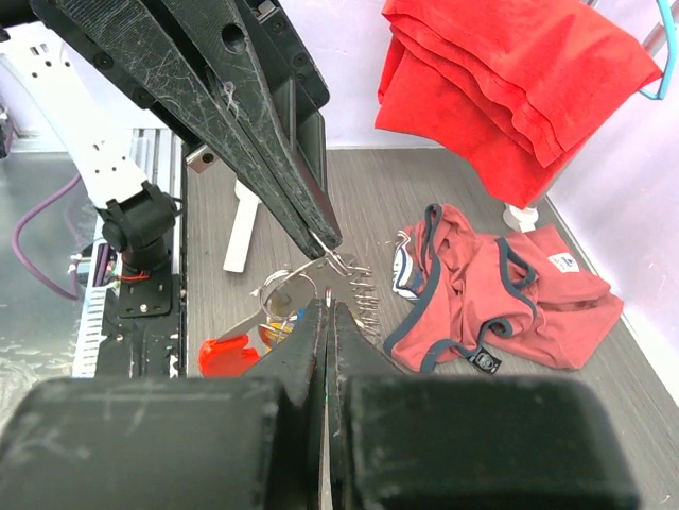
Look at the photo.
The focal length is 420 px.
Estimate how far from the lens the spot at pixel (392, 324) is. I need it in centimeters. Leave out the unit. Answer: 63
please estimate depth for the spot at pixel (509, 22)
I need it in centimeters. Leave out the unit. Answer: 49
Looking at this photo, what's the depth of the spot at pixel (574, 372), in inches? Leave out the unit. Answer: 25
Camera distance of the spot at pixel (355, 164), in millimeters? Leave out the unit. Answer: 829
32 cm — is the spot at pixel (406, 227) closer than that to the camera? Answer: no
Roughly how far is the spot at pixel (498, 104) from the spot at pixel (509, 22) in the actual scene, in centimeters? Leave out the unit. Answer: 10
